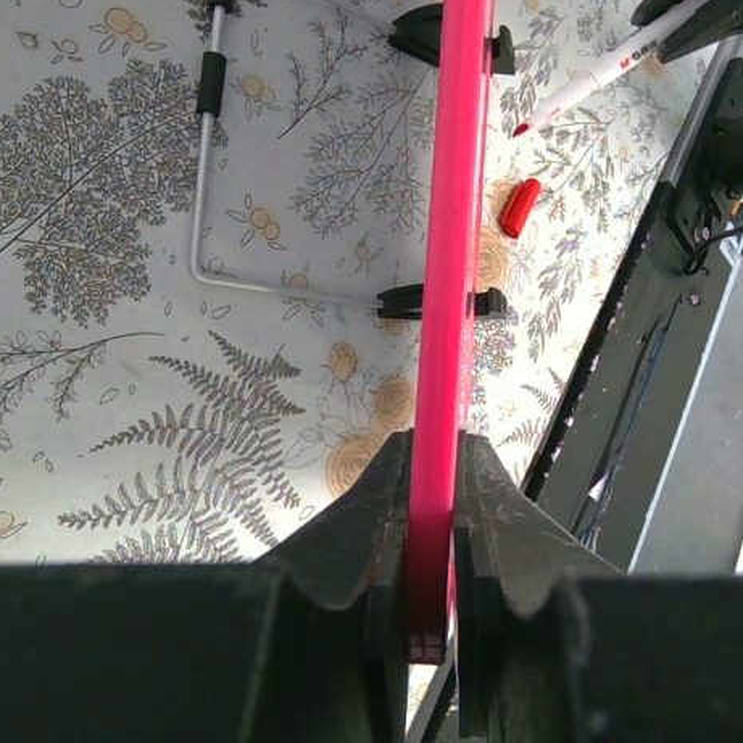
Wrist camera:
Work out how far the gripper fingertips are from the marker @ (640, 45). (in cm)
17.7 centimetres from the fingertips.
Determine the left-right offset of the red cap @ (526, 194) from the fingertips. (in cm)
Best guess: 4.9 centimetres to the right.
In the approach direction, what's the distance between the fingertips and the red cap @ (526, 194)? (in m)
Approximately 0.279 metres.
